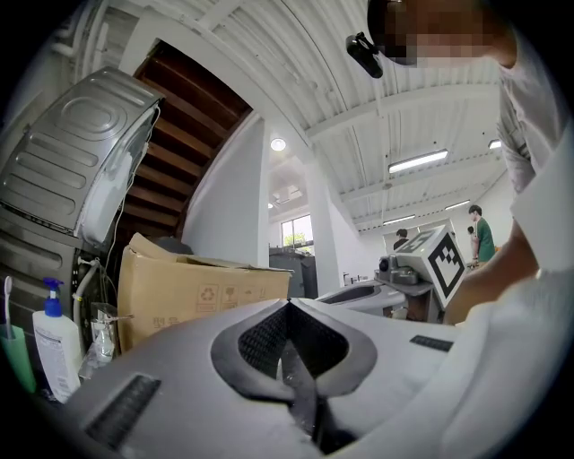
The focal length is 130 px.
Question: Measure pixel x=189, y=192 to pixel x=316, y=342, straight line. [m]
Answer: 2.10m.

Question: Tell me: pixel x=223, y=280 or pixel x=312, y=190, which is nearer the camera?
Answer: Pixel x=223, y=280.

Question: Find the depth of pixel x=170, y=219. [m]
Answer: 1.68m.

